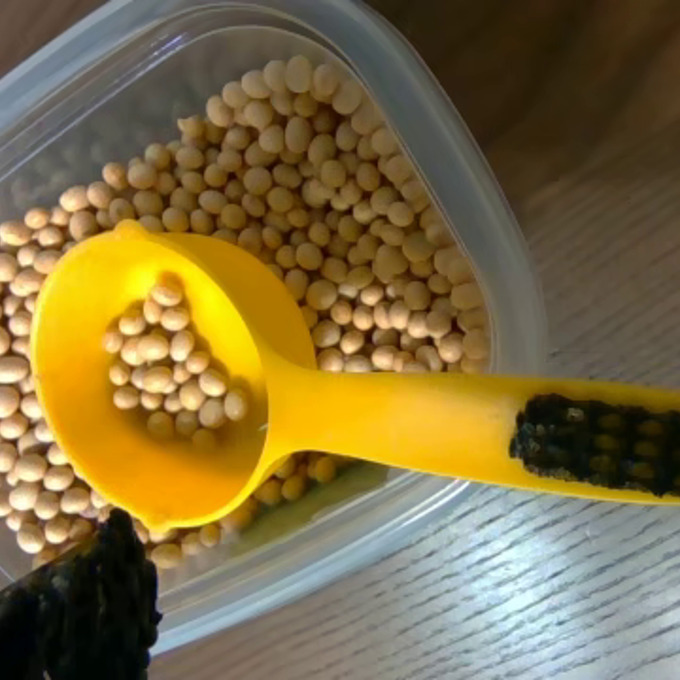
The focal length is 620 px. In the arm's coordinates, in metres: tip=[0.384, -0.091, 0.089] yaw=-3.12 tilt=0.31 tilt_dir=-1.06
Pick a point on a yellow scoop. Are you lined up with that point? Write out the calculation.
Yellow scoop: pixel (420, 422)
Going straight down, the gripper lands at: (454, 486)
Offset right in the picture: about -0.007 m
Offset up in the picture: about 0.015 m
Picture right, in the arm's axes = (cos(yaw), sin(yaw)) = (cos(-3.12), sin(-3.12)) = (-1.000, -0.022)
Picture up, in the arm's axes = (-sin(yaw), cos(yaw)) = (0.022, -1.000)
Move = offset right * picture right + offset up * picture up = -0.007 * (-1.000, -0.022) + 0.015 * (0.022, -1.000) = (0.007, -0.015) m
New position = tip + move = (0.384, -0.091) + (0.007, -0.015) = (0.391, -0.106) m
Length of the move = sqrt(0.007^2 + (-0.015)^2) = 0.017 m
Lined up (within 0.02 m)? 0.017 < 0.02, so yes
